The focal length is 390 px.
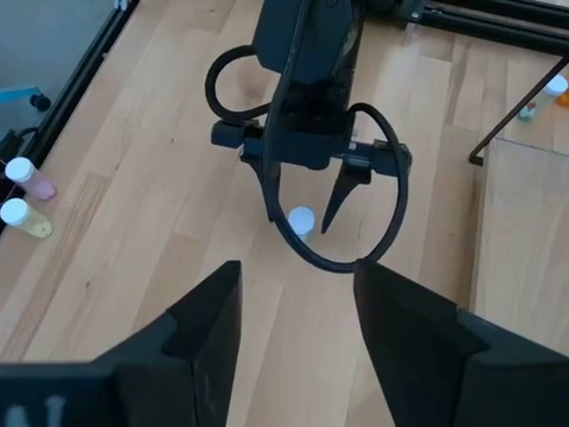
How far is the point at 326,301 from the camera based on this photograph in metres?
0.42

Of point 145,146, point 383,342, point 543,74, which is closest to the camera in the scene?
point 383,342

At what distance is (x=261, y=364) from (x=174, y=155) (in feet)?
0.87

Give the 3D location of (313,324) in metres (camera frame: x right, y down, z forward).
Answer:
(0.030, 0.117, 0.408)

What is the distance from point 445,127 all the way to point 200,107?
1.057 feet

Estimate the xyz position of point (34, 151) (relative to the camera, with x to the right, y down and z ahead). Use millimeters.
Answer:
(-314, -78, 460)

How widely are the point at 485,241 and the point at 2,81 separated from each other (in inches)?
71.43

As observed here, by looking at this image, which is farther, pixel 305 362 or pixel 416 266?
pixel 416 266

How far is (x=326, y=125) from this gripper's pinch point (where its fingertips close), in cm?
19.4

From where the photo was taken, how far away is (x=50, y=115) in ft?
1.57

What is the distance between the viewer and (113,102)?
0.50 m

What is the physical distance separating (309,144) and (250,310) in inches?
8.13

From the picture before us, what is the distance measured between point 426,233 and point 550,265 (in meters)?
0.12

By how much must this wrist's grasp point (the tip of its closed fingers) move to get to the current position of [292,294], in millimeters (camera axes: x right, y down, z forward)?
(3, 71, 308)

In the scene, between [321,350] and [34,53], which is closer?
[321,350]

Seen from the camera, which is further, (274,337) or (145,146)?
(145,146)

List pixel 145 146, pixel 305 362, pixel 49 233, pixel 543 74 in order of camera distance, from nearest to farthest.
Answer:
pixel 305 362 → pixel 49 233 → pixel 145 146 → pixel 543 74

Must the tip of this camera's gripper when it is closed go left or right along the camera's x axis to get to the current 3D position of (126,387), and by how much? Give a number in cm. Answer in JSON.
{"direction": "left", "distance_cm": 1.9}

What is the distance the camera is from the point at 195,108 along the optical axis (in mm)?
500

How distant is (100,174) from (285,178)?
22.8 centimetres

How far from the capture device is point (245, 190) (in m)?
0.46

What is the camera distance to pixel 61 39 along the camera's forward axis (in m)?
1.56

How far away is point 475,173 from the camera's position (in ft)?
1.59

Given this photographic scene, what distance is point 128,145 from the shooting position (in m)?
0.47

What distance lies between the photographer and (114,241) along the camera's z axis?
429 mm

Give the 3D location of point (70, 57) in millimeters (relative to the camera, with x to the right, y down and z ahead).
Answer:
(-894, -651, 1528)

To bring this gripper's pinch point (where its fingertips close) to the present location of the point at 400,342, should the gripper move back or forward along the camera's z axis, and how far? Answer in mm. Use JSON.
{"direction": "back", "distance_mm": 29}
